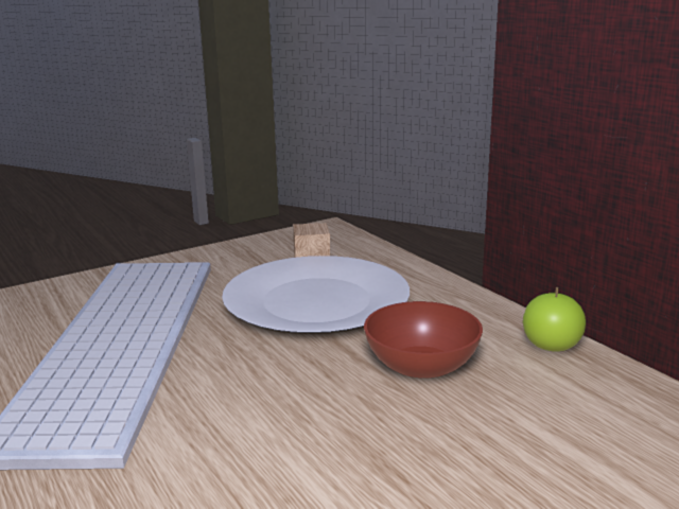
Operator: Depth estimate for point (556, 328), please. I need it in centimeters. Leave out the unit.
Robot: 76.2
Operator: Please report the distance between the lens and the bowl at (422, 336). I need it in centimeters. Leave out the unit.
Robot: 80.6
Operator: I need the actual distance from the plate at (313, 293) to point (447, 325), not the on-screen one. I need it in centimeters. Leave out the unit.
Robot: 20.4
